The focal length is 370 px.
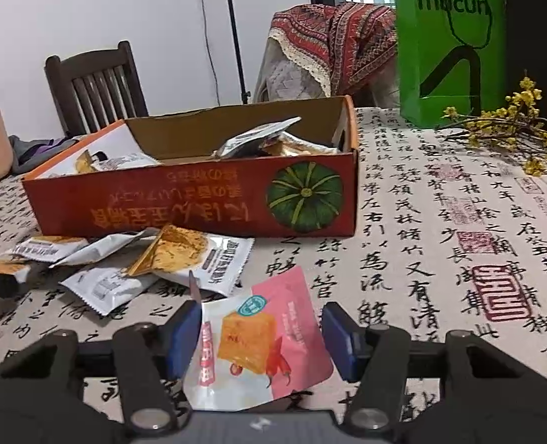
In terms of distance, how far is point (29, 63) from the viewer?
31.15 inches

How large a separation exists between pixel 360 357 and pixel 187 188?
0.228m

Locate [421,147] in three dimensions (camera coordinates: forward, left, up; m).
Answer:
(0.458, -0.196, 0.097)

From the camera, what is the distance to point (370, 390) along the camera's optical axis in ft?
0.213

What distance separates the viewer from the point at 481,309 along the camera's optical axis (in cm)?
20.2

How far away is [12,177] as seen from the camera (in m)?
0.607

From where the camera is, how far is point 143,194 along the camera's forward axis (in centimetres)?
30.0

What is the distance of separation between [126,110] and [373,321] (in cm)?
124.0

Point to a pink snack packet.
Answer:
(256,341)

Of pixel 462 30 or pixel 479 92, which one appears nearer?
pixel 462 30

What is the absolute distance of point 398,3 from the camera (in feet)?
1.635

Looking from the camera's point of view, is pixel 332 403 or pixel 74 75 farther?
pixel 74 75

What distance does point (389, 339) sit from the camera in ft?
0.286

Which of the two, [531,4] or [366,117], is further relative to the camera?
[366,117]

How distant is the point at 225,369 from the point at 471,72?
56.4 cm

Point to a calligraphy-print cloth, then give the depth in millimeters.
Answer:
(462, 261), 246 millimeters

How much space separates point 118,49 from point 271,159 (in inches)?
46.68

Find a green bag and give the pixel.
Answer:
(447, 46)

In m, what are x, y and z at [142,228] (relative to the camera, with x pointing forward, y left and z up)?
(0.321, 0.118, -0.005)

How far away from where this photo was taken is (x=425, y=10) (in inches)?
17.59
